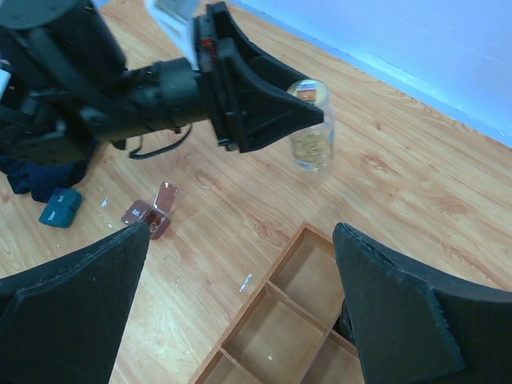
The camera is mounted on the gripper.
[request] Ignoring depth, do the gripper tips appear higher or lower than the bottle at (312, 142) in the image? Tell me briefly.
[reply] In the image, the gripper tips appear lower than the bottle at (312, 142).
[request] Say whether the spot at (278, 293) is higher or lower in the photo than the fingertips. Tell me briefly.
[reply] The spot at (278, 293) is lower in the photo.
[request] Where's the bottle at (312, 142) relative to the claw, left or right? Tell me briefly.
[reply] Hmm, right.
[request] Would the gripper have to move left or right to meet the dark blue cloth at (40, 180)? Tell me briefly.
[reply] Should be left.
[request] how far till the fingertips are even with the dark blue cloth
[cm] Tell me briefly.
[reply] Something like 22.5 centimetres.
